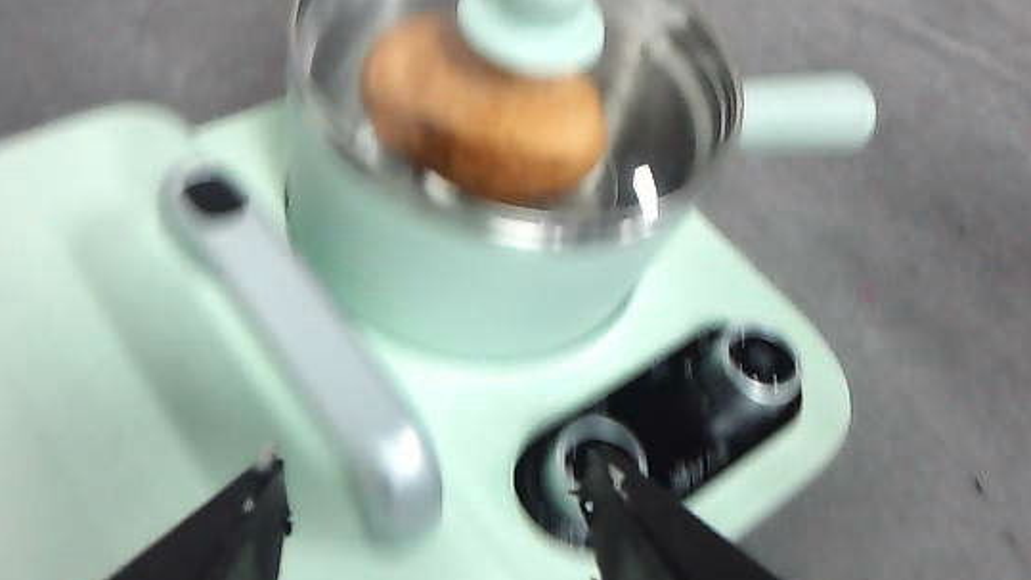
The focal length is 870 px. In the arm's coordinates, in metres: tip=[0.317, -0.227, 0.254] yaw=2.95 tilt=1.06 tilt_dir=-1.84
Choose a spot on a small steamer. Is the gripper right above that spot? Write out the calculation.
Small steamer: at (473, 244)
Where the gripper would land: below the picture
Offset right in the picture ≈ 0.021 m
Offset up in the picture ≈ 0.122 m
Picture right, in the arm's axes = (cos(yaw), sin(yaw)) = (cos(2.95), sin(2.95)) = (-0.982, 0.190)
Picture up, in the arm's axes = (-sin(yaw), cos(yaw)) = (-0.190, -0.982)
Move = offset right × picture right + offset up × picture up = 0.021 × (-0.982, 0.190) + 0.122 × (-0.190, -0.982) = (-0.044, -0.116) m
New position = tip + move = (0.317, -0.227) + (-0.044, -0.116) = (0.273, -0.343) m
Distance to move = √((-0.044)² + (-0.116)²) = 0.124 m
Lined up (within 0.02 m)? 0.124 ≥ 0.02, so no
